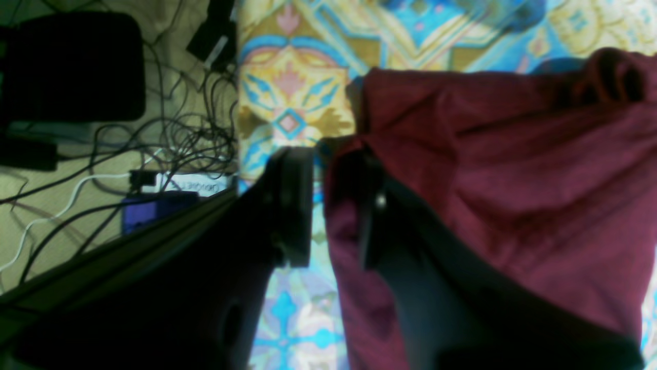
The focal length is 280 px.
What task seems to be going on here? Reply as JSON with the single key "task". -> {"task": "handling or folding a piece of cloth"}
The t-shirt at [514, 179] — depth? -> Roughly 5.4 inches
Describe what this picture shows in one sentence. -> Dark gripper fingers reach over a crumpled dark red cloth on a colourful patterned surface, with a tangle of cables and dark equipment off to the left.
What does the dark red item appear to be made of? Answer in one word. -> Fabric
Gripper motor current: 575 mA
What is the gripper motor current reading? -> 575 mA
